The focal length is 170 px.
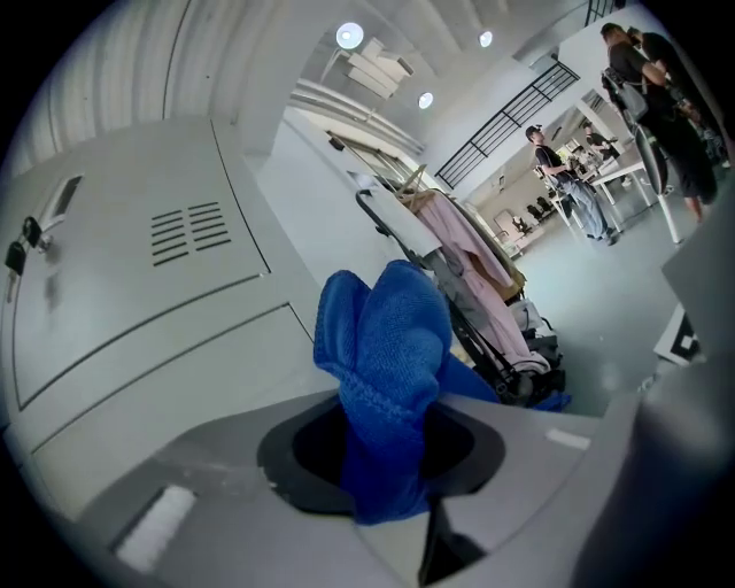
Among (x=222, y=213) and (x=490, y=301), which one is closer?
(x=222, y=213)

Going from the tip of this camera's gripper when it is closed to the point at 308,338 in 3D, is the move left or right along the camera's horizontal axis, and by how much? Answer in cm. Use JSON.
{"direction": "left", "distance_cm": 5.4}

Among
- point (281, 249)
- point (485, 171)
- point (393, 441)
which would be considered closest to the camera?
point (393, 441)

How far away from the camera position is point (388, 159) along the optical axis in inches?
152.80

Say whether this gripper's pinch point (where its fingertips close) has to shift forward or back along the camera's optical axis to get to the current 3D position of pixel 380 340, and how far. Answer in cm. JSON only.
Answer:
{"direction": "back", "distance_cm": 2.8}

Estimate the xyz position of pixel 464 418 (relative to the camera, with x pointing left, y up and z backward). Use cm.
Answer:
(-3.9, -5.1, -5.9)

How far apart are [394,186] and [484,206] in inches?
159.88

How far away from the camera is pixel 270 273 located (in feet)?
0.42

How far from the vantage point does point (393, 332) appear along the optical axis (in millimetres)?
83

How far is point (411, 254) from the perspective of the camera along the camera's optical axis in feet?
2.09

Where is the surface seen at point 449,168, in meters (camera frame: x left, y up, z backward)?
(-2.332, 3.812, -4.165)

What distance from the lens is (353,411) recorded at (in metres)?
0.07

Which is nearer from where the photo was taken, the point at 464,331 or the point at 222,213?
the point at 222,213

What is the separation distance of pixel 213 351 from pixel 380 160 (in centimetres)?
500.7

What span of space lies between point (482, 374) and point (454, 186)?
567.0cm

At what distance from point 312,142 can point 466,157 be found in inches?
186.32

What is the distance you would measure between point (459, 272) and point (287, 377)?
0.76 metres

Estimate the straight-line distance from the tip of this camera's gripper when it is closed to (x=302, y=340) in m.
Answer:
0.06

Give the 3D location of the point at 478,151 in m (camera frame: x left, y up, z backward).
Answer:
(-2.947, 4.008, -3.444)

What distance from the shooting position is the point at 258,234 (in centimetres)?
13.7

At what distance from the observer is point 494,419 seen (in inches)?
2.09

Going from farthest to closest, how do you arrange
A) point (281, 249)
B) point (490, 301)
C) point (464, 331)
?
point (490, 301)
point (464, 331)
point (281, 249)

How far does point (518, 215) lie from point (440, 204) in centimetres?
595.4

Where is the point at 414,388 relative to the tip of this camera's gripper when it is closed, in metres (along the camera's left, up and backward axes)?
(-0.011, 0.013, 0.040)

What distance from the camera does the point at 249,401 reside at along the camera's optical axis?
0.08 m

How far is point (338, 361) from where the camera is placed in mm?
81

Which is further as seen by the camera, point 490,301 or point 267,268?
point 490,301
